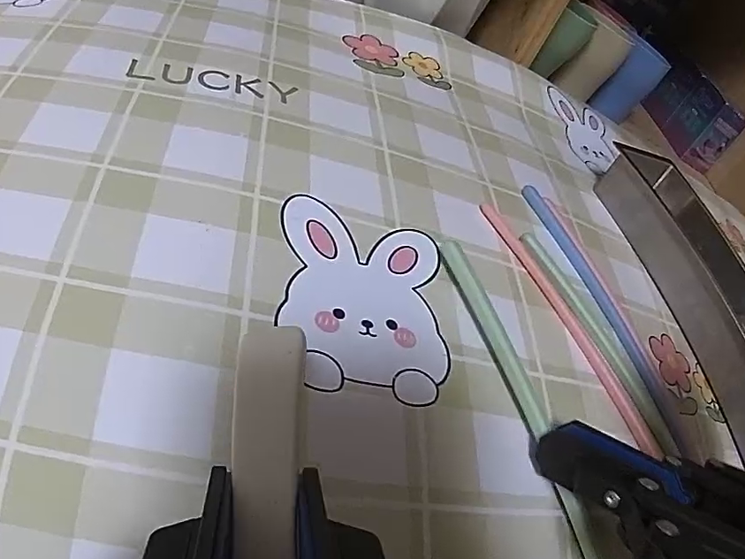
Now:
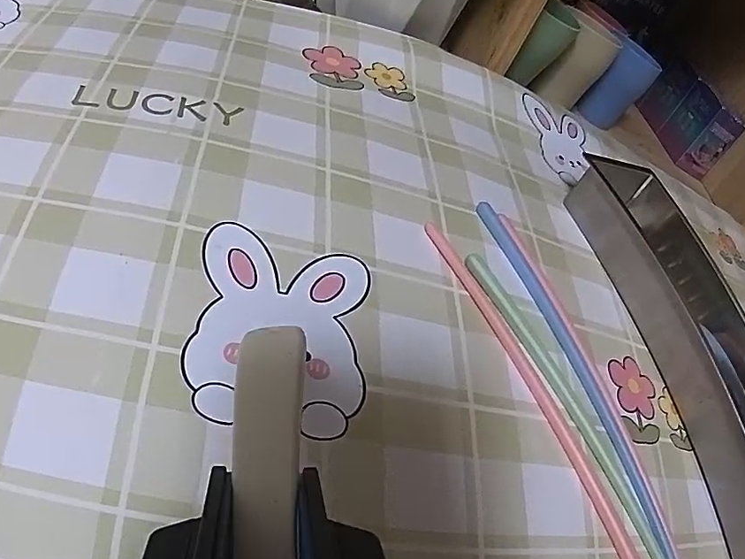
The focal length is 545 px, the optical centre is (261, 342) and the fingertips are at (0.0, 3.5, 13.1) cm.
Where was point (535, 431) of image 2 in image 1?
[597, 399]
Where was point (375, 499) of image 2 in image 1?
[465, 462]
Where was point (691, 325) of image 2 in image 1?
[724, 306]
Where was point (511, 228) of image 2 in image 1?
[555, 211]
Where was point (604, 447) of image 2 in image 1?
[654, 416]
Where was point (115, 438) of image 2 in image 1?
[216, 407]
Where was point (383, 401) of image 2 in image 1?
[466, 369]
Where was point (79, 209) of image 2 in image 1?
[150, 177]
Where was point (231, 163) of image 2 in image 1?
[295, 139]
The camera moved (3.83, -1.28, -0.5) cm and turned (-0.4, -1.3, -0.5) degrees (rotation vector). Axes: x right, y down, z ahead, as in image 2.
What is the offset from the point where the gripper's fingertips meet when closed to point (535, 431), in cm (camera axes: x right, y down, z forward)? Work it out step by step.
Same point in image 1: (597, 399)
Lens distortion: too large to triangulate
Depth by eye ≈ 21.9 cm
Right of the camera ≈ 12.2 cm
Down from the camera ≈ 3.9 cm
From the fingertips = (right, down, depth) - fingertips = (12.2, 3.9, 21.9) - (0.0, 3.5, 13.1) = (12.2, 0.4, 8.8) cm
Would closing now pinch that exact spot? no
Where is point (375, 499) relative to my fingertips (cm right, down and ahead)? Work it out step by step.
Same point in image 1: (465, 462)
Lens distortion: too large to triangulate
Depth by eye ≈ 18.7 cm
Right of the camera ≈ 4.1 cm
Down from the camera ≈ 5.6 cm
From the fingertips = (right, down, depth) - fingertips = (4.1, 5.6, 18.7) - (0.0, 3.5, 13.1) = (4.1, 2.1, 5.6) cm
Would closing now pinch that exact spot? no
